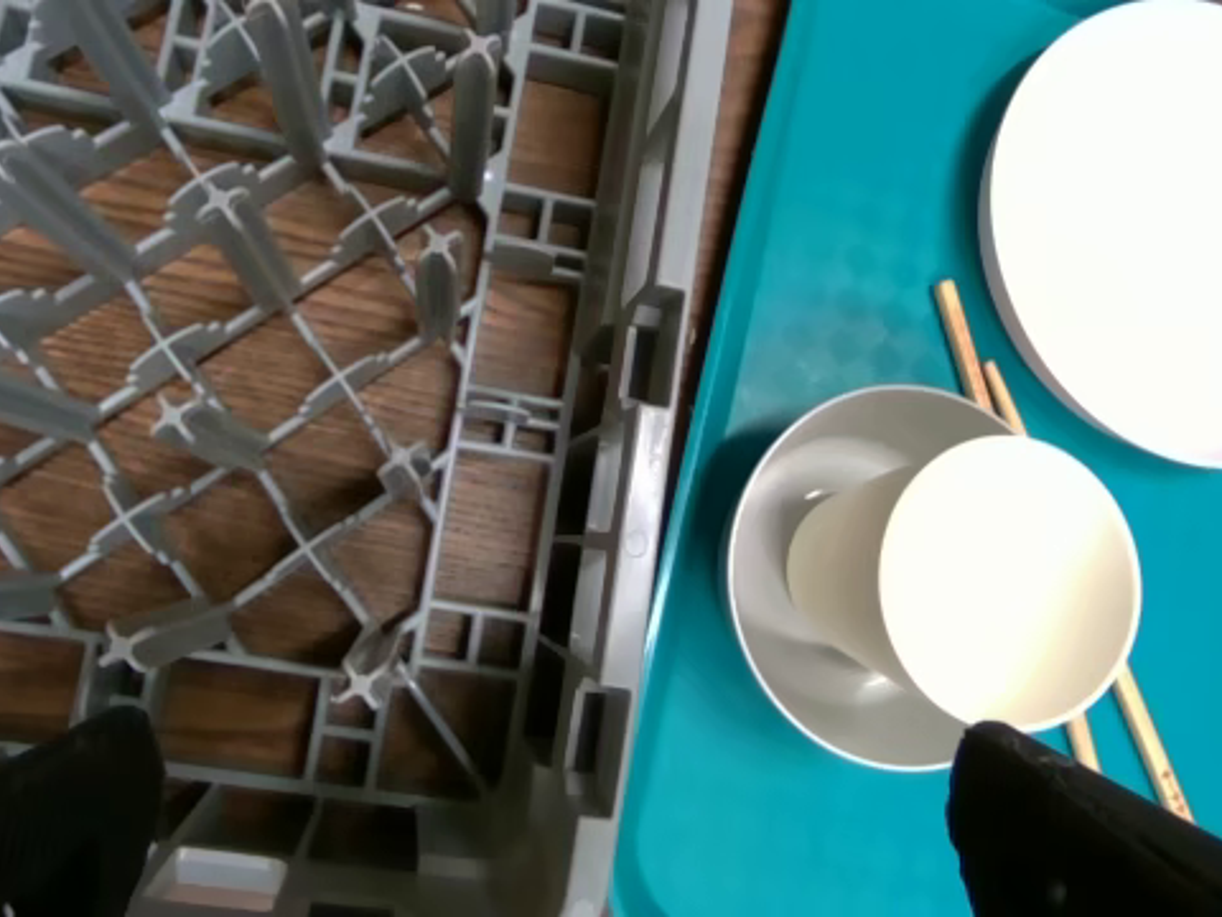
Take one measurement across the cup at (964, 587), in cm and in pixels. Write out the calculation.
Physical size ~ 7.6 cm
Endpoints: (907, 688), (1046, 445)
Size in pixels = sqrt((1046 - 907)**2 + (688 - 445)**2) = 280 px
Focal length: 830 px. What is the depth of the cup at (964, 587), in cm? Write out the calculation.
Depth = focal length * physical size / size in pixels = 830 * 7.6 / 280 = 22.5 cm
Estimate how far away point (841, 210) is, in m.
0.318
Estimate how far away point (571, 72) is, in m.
0.297
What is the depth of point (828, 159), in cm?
31.9
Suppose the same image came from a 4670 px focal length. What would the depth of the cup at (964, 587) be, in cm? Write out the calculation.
Depth = focal length * physical size / size in pixels = 4670 * 7.6 / 280 = 126.8 cm
